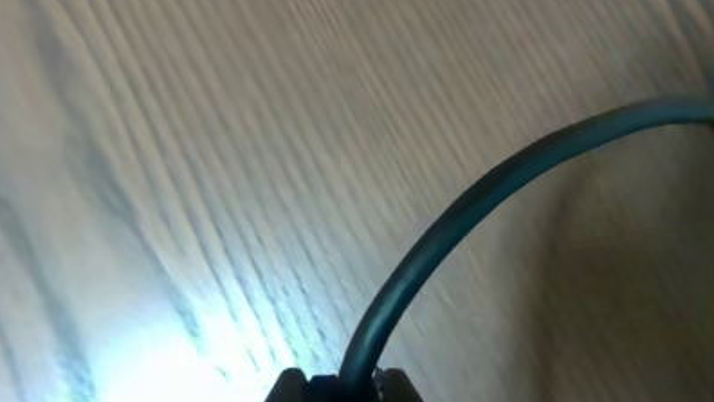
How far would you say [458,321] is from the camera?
0.634ft

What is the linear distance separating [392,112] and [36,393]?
0.163 m

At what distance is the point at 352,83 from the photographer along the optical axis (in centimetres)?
20.6

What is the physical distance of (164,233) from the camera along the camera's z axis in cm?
20.9

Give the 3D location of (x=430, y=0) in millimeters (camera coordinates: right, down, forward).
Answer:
(26, -70, 206)

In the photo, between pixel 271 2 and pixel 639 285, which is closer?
pixel 639 285

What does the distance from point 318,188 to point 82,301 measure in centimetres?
9.6

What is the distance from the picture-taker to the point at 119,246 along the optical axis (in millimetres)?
211

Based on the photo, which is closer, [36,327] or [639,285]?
[639,285]

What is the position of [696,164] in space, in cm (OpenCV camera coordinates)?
(10.9, -1.2, 18.9)

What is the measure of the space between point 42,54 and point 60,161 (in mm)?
43

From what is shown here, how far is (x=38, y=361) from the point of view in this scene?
0.689ft

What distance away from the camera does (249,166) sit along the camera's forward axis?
0.680 feet

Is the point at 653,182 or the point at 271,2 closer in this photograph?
the point at 653,182

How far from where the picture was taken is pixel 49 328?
21.1 centimetres

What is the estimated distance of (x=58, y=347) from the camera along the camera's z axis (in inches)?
8.25

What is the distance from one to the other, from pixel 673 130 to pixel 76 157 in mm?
209

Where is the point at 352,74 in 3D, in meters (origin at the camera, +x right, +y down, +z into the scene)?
(-0.002, -0.044, 0.206)

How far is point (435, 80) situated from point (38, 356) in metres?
0.174

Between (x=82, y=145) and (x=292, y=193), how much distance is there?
0.274 feet

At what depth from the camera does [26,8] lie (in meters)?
0.226
